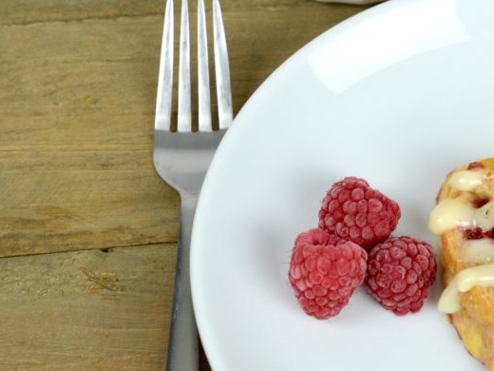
**Question:** Ignore everything else; how wide is the raspberry at (325,272)?
**Answer:** 22 mm

**Question:** Please report the distance between the lens and the fork tine at (202,70).
**Answer:** 568 mm

